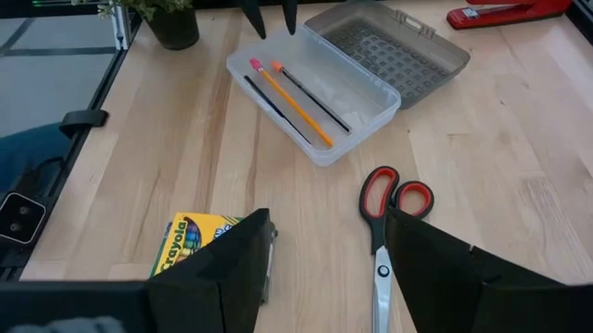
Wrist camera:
To face the orange pencil head-on, the hand should translate 7.2 centimetres to the left and 4.5 centimetres up.
Aligning the TCP with the red-handled scissors requires a shift to the right.
The orange pencil lies ahead of the gripper tips, along the gripper axis, by 36.8 centimetres.
The axial distance from the jaws to the red-handled scissors is 19.2 centimetres.
